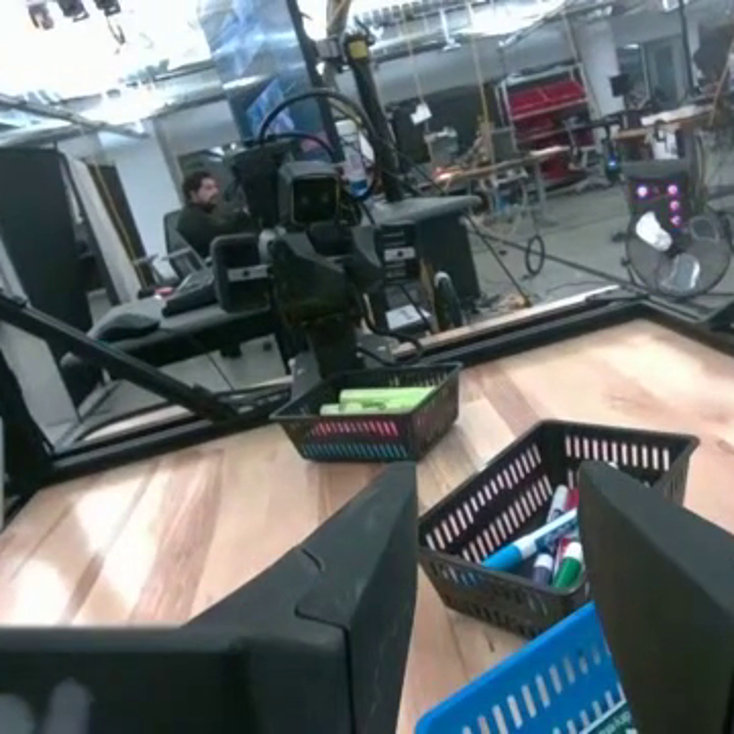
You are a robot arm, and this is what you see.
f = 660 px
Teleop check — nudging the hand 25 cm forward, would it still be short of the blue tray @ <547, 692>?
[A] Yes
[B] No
B
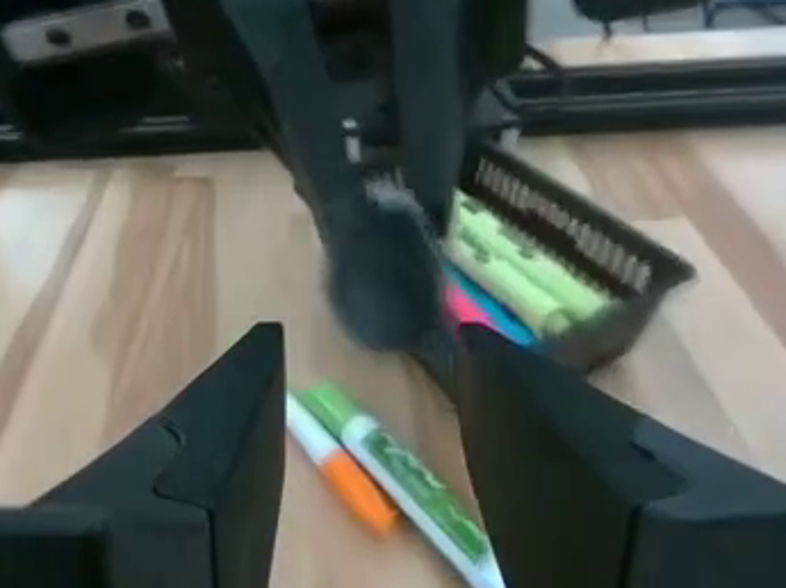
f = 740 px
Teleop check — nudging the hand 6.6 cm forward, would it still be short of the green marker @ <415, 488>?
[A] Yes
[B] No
A
